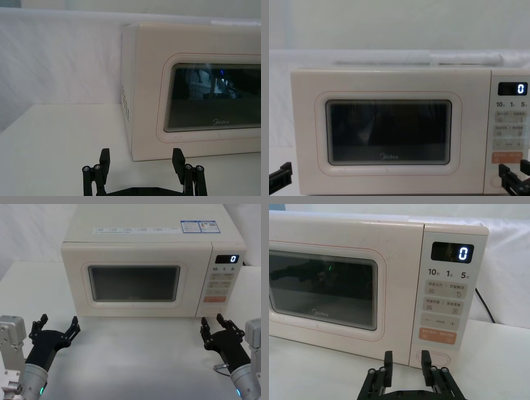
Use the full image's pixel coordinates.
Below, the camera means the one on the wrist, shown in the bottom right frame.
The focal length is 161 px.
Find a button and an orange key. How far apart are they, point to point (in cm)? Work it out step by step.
Button: pixel (435, 359), depth ~ 28.0 cm
Orange key: pixel (437, 336), depth ~ 26.3 cm
Offset across the image ~ 4.4 cm
Depth offset = 28.0 - 26.3 = 1.7 cm
Straight-line distance = sqrt(offset across the image**2 + depth offset**2) = sqrt(4.4**2 + 1.7**2) = 4.7 cm
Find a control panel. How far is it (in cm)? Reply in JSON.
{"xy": [448, 299], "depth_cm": 23.7}
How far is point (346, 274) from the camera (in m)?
0.264
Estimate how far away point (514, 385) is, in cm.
29.3
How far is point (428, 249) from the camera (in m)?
0.218
